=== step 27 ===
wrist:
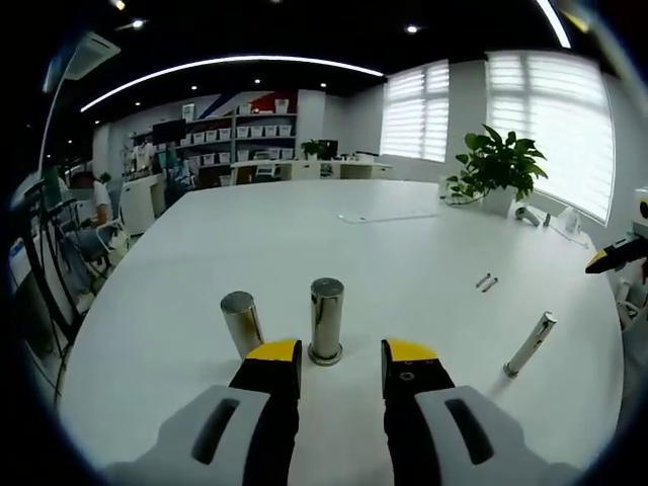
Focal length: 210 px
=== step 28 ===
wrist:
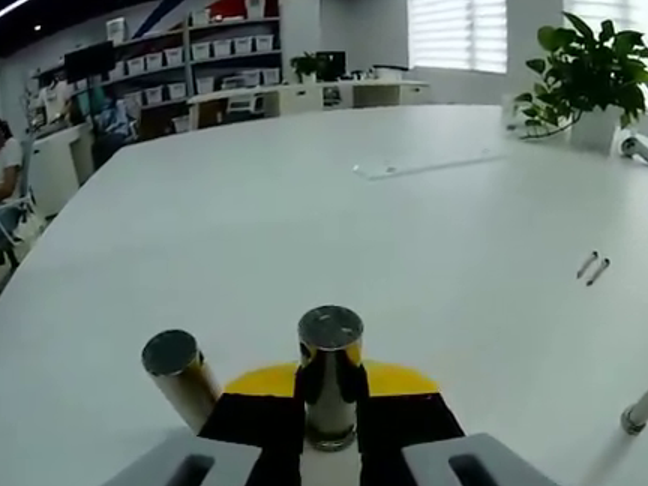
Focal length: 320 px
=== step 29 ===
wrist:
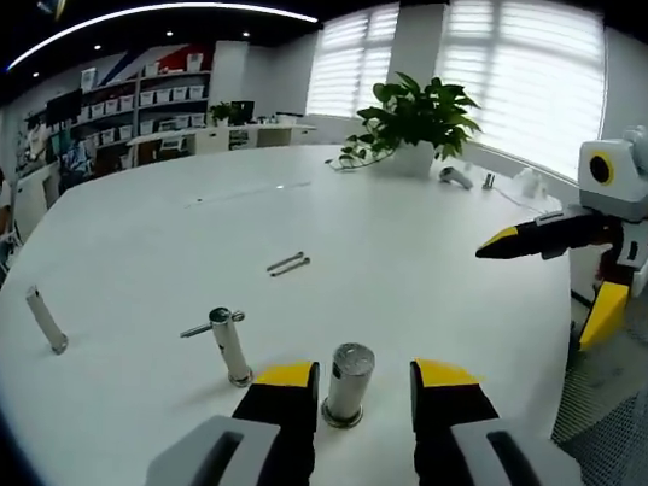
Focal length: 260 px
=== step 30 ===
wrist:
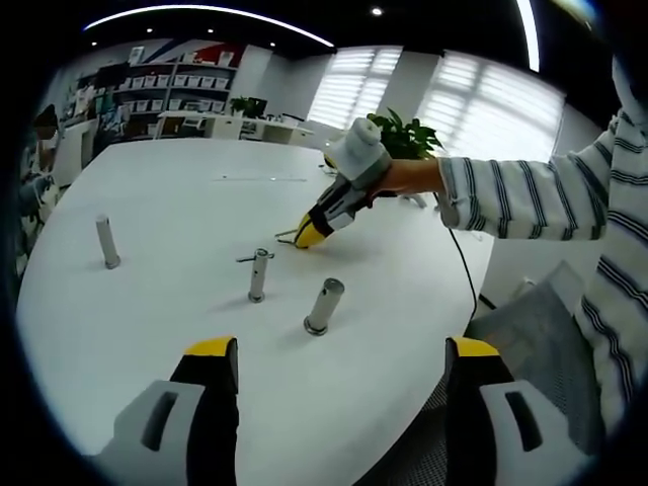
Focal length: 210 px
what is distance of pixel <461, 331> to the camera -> Approx. 28.6 centimetres
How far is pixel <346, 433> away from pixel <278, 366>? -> Approx. 8.5 centimetres
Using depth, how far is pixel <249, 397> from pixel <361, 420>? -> Approx. 9.8 centimetres
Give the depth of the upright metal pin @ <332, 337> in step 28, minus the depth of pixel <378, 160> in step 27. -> -391.8 centimetres
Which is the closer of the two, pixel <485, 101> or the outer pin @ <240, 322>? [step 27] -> The outer pin @ <240, 322>
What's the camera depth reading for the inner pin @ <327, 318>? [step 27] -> Approx. 12.4 centimetres
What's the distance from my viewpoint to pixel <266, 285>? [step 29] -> Approx. 25.1 centimetres
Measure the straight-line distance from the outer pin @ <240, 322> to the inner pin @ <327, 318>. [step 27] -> Approx. 5.1 centimetres
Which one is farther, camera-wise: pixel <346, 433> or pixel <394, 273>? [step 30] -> Pixel <394, 273>
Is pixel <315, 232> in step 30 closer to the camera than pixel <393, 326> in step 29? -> No
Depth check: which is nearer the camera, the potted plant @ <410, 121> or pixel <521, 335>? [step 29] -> Pixel <521, 335>
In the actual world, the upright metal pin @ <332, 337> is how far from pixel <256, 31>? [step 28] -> Approx. 529.3 centimetres
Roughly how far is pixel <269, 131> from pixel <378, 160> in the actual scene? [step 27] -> Approx. 257.4 centimetres
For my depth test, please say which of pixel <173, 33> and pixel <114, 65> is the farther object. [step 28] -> Pixel <173, 33>
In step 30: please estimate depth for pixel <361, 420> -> Approx. 14.3 centimetres
